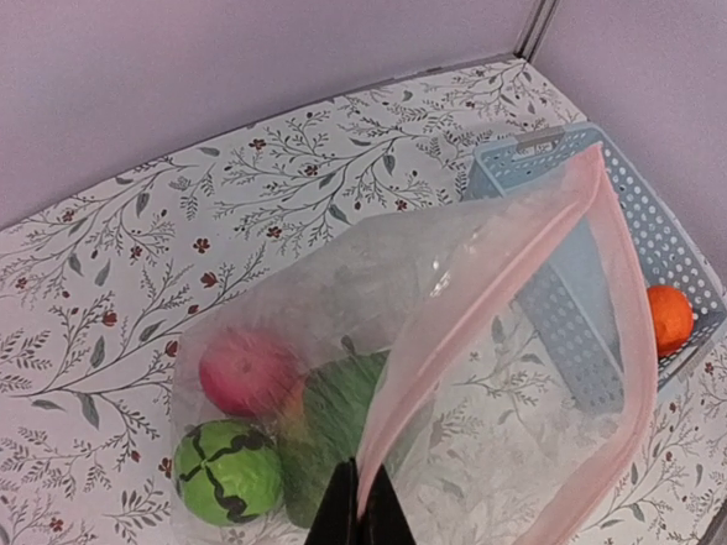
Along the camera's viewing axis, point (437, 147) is 0.499m out.
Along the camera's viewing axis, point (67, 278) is 0.359m out.
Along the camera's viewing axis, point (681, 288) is 0.401m out.
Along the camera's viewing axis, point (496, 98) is 0.568m out.
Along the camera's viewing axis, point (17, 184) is 0.351m out.
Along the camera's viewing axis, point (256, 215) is 0.420m out.
